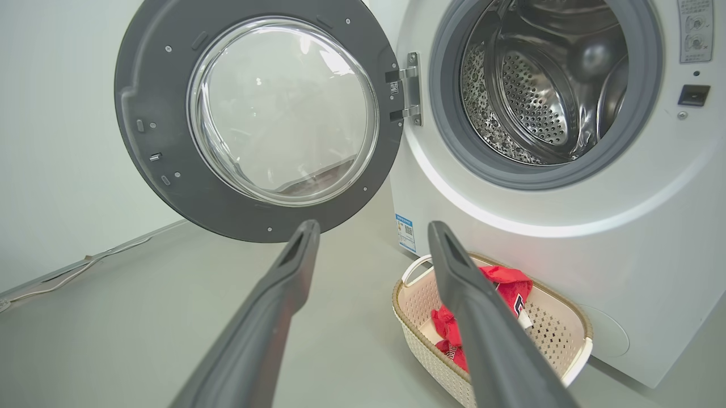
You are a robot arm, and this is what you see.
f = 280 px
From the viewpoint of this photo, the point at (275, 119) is 0.406 meters away.
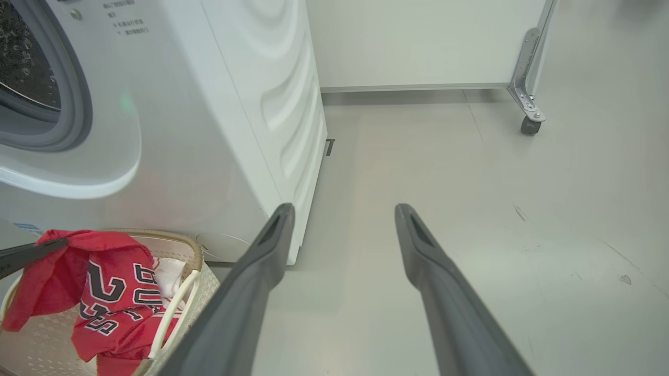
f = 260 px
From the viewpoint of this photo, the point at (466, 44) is 0.699 meters away.
